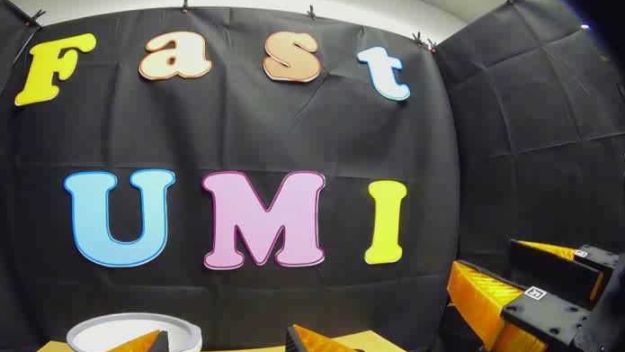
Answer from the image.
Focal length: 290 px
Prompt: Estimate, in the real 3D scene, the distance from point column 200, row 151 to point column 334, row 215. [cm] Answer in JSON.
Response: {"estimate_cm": 40.2}

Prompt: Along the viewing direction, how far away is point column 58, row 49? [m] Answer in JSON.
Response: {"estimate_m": 0.575}

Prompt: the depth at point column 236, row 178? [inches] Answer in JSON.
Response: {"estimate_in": 27.7}

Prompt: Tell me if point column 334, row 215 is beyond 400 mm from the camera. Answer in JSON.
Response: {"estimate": true}

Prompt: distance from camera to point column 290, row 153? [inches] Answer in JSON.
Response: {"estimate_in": 29.9}

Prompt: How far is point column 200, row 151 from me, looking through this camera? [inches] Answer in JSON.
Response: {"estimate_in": 27.0}

